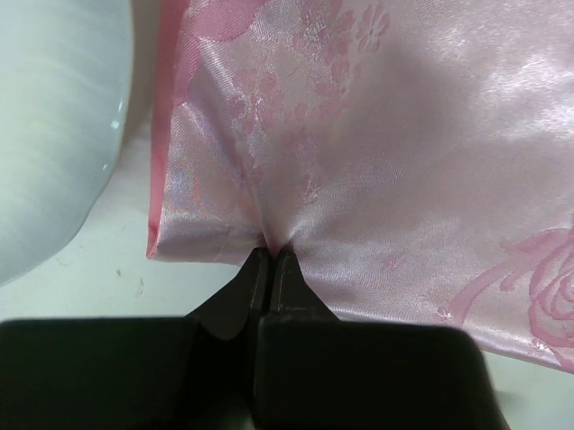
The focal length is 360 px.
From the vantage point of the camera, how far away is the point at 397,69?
12.3 centimetres

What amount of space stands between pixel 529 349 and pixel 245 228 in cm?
18.1

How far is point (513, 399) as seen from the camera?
0.286 m

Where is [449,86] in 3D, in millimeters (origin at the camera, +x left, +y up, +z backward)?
(-58, 46, -127)

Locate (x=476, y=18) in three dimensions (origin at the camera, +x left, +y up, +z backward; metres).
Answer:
(-0.062, 0.064, -0.115)

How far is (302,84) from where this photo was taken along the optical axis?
0.398 ft

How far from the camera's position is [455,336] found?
0.109 ft

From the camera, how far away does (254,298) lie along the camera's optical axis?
9.3cm

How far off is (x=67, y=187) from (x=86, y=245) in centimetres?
6.7

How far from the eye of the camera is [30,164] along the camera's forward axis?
0.325 feet

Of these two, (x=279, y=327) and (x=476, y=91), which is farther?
(x=476, y=91)

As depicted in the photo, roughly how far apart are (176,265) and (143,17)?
0.105m

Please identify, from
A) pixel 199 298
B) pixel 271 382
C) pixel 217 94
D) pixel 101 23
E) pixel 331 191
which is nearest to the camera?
pixel 271 382

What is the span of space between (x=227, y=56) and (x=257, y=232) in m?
0.067

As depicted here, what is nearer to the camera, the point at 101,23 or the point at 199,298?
the point at 101,23

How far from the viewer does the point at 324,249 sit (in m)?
0.154

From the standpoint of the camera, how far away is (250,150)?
131mm

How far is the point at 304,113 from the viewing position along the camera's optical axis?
0.416 feet

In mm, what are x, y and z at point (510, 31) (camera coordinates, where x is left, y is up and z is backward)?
(-74, 61, -117)

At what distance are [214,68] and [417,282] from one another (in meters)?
0.131

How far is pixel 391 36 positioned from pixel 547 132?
75 mm

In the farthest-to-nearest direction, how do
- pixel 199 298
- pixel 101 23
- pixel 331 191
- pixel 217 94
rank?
pixel 199 298 → pixel 331 191 → pixel 217 94 → pixel 101 23

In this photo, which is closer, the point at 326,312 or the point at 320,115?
the point at 326,312
